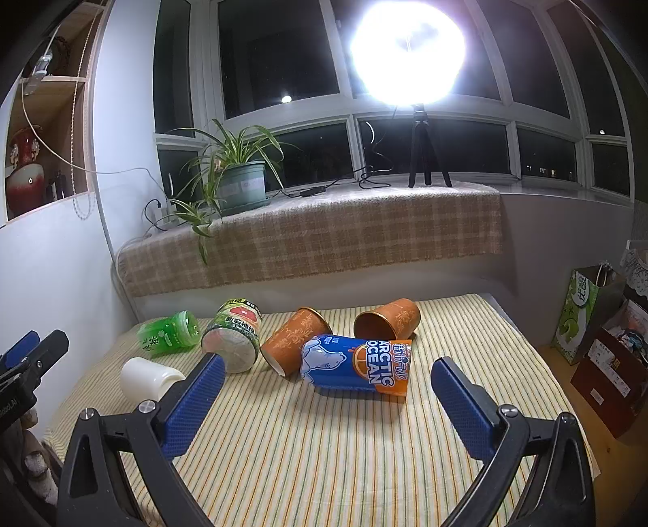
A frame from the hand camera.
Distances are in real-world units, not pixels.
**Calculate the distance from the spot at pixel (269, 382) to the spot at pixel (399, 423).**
Roughly 18.0 centimetres.

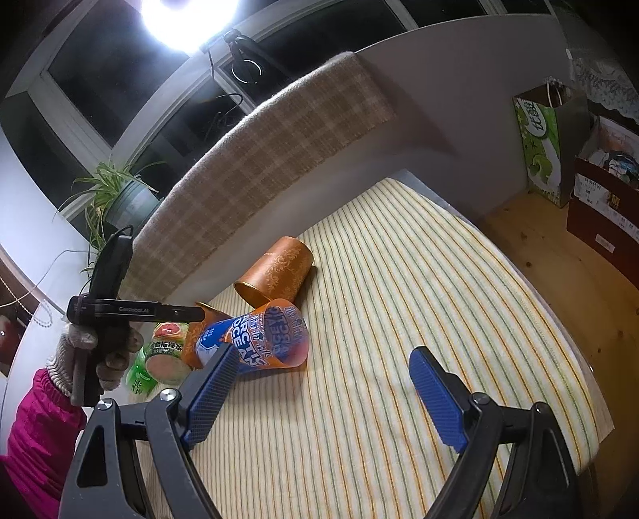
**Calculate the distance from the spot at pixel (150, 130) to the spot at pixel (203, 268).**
Roughly 92.7 centimetres.

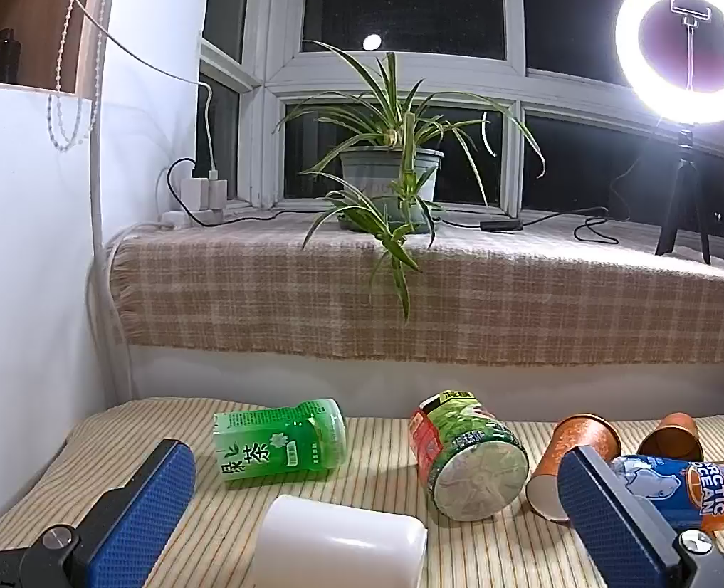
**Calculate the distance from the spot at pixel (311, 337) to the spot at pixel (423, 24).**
Roughly 104.7 centimetres.

